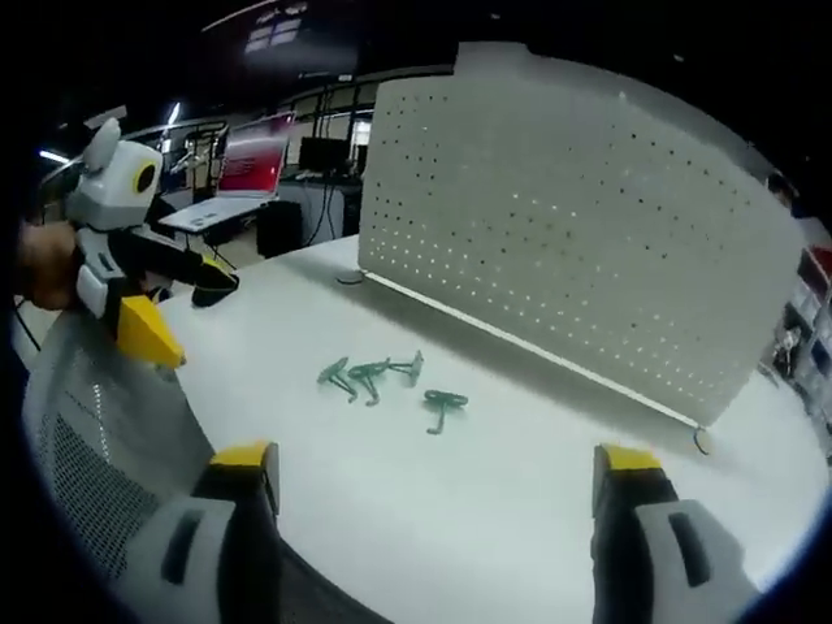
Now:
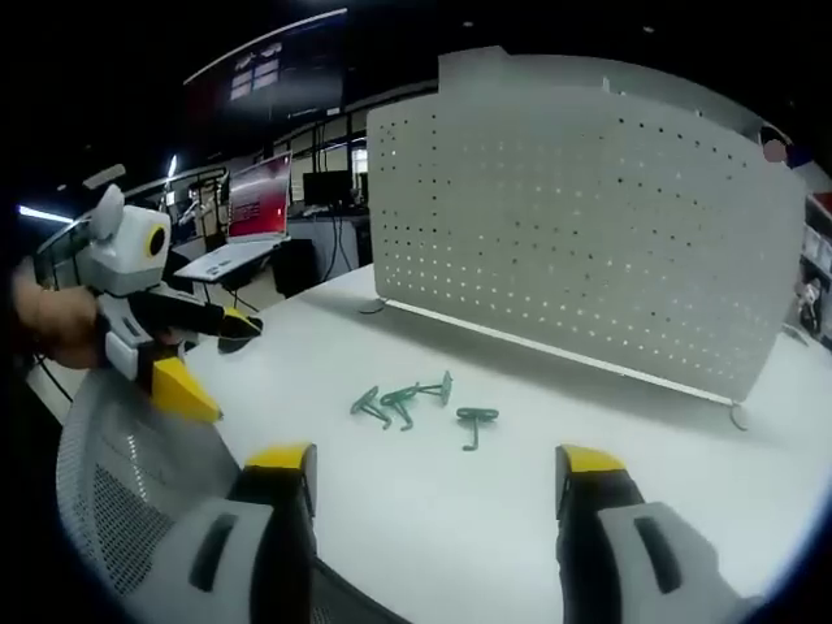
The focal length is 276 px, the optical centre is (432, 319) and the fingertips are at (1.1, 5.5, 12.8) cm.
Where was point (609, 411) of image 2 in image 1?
[574, 415]
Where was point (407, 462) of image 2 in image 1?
[370, 439]
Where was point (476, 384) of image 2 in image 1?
[446, 368]
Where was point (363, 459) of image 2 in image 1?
[326, 431]
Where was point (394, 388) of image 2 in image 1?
[364, 361]
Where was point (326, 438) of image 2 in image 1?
[291, 406]
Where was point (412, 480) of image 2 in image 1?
[374, 458]
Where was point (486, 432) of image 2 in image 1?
[453, 418]
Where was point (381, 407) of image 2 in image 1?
[349, 379]
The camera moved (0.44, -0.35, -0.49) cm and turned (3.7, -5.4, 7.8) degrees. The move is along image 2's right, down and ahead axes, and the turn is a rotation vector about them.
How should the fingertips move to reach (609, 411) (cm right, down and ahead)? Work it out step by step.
Match in image 1: (574, 415)
Lens distortion: too large to triangulate
Estimated depth: about 26.9 cm
Right of the camera: about 21.3 cm
Down from the camera: about 11.1 cm
From the fingertips = (right, down, depth) - fingertips = (21.3, 11.1, 26.9) - (1.1, 5.5, 12.8) = (20.2, 5.6, 14.1) cm
Would the fingertips close on that exact spot? no
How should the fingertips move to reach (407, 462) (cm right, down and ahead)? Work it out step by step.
Match in image 1: (370, 439)
Lens distortion: small
Corrected for the turn = (370, 439) rotated by (-3.7, 5.4, -7.8) degrees = (414, 465)
Shift in x = 414 - 407 = 7 px, too small to triangulate
Estimated depth: about 23.2 cm
Right of the camera: about -2.3 cm
Down from the camera: about 13.3 cm
From the fingertips = (right, down, depth) - fingertips = (-2.3, 13.3, 23.2) - (1.1, 5.5, 12.8) = (-3.4, 7.8, 10.4) cm
Would the fingertips close on that exact spot? no
